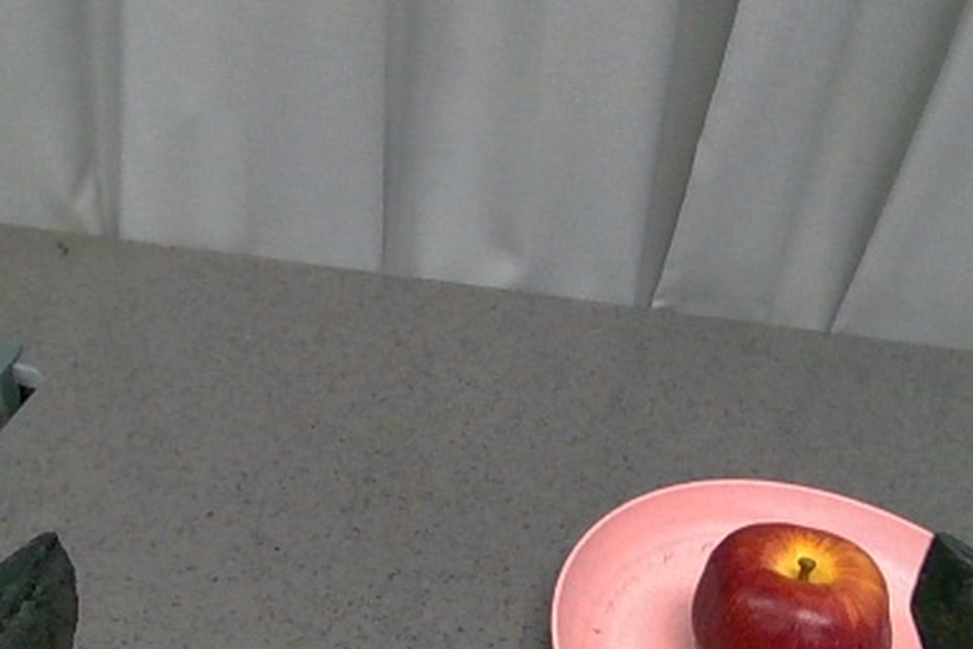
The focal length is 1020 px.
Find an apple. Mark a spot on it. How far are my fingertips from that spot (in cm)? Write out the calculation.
Where the fingertips would meet: pixel (494, 566), depth ≈ 10.2 cm
Apple: pixel (789, 607), depth ≈ 38.8 cm
Ahead = object depth - fingertip depth = 38.8 - 10.2 = 28.6 cm
Right of the fingertips ≈ 14.3 cm
Down from the fingertips ≈ 6.8 cm
Distance = √(ahead² + right² + down²) = √(28.6² + 14.3² + 6.8²) = 32.7 cm
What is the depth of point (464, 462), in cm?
57.6
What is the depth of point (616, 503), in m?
0.55
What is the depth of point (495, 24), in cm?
65.1
